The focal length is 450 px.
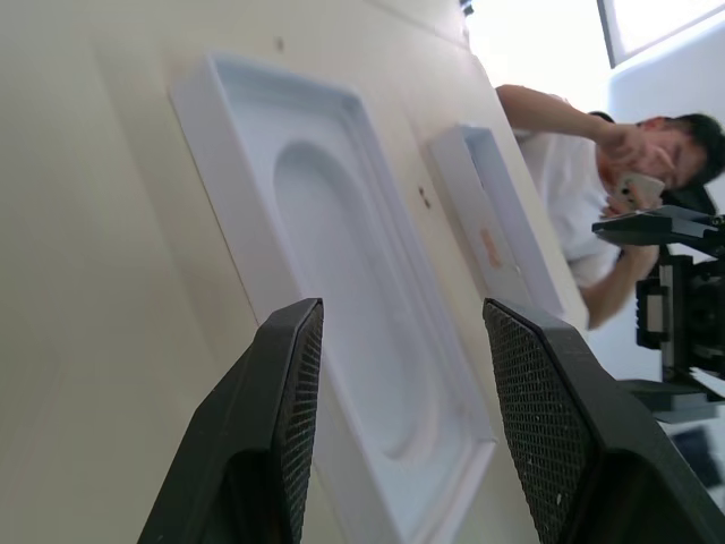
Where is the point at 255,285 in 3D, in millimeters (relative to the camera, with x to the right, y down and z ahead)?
(-37, 4, 155)

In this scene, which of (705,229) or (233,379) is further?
(705,229)

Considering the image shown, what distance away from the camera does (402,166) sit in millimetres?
310

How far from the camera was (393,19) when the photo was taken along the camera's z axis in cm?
41.0

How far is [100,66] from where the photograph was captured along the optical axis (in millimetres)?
141

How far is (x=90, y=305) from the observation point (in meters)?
0.12

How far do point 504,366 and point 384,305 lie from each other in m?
0.14

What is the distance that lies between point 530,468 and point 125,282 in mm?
111

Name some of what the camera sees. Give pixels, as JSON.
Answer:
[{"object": "person", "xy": [588, 194]}, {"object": "shallow open white rectangle", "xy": [499, 226]}]

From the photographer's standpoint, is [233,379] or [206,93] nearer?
[233,379]

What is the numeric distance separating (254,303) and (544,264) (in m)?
0.34

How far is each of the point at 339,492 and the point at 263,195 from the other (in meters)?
0.10

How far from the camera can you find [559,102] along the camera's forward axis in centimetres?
89.3

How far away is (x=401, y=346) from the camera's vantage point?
0.23 m

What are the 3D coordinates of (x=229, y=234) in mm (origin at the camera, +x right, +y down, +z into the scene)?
(-47, -14, 157)

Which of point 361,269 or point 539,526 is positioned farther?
point 361,269

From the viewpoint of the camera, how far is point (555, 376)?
0.222 ft

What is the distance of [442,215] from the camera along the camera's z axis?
34.0 cm
